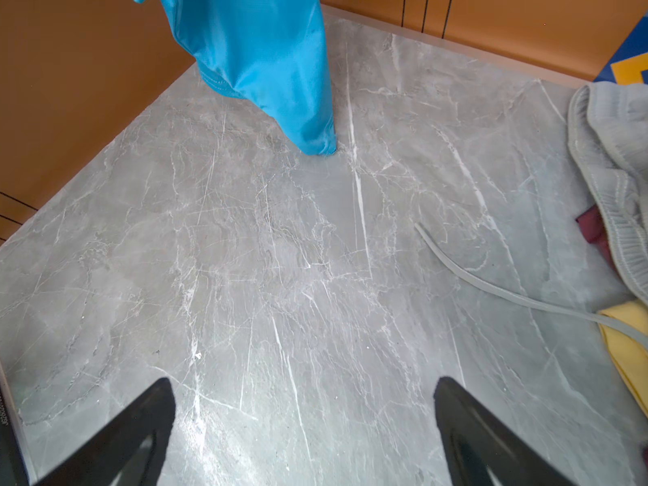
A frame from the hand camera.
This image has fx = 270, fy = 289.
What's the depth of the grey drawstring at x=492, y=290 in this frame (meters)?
Looks like 0.274 meters.
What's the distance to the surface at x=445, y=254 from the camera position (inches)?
11.6 inches.
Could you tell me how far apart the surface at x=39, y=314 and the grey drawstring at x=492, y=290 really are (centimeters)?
It comes to 55.6 centimeters.
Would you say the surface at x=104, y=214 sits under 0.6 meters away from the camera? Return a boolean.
True
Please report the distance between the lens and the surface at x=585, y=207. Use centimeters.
Close to 29.2 centimeters.
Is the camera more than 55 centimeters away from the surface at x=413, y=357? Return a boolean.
False
